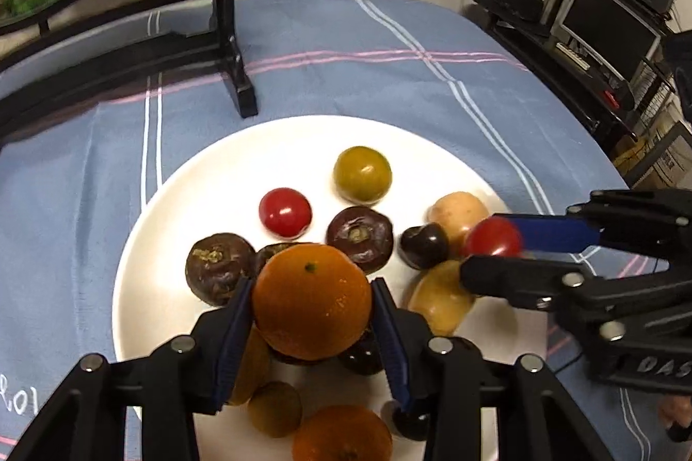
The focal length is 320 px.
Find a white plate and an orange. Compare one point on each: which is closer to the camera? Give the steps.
White plate: pixel (213, 194), depth ≈ 19.8 cm
Orange: pixel (311, 296), depth ≈ 9.9 cm
Compare the depths: 9.9 < 19.8
Closer: orange
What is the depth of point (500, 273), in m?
0.102
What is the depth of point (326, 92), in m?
0.289
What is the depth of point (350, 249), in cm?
17.9
